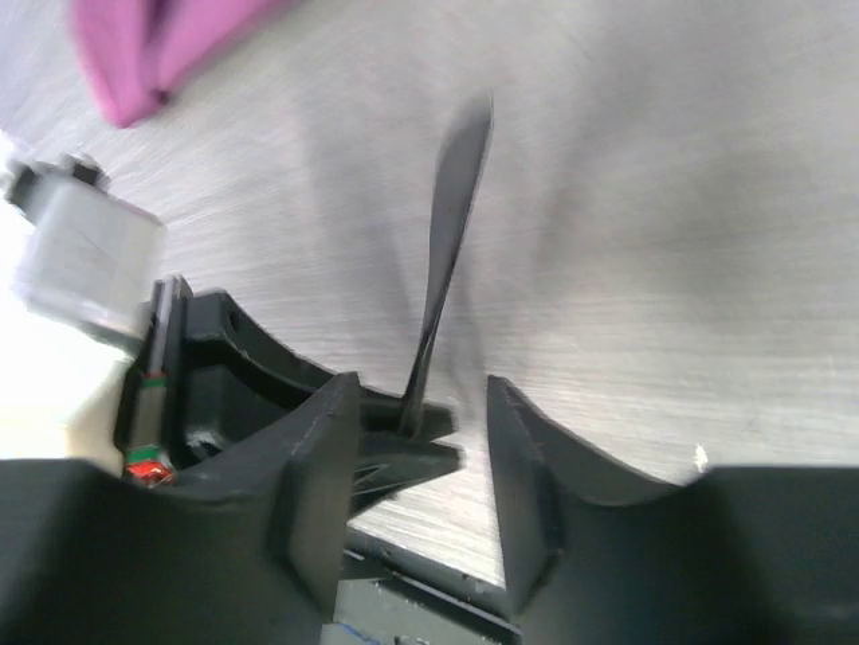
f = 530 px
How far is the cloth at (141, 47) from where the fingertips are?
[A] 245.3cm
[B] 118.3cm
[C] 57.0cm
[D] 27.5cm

[D]

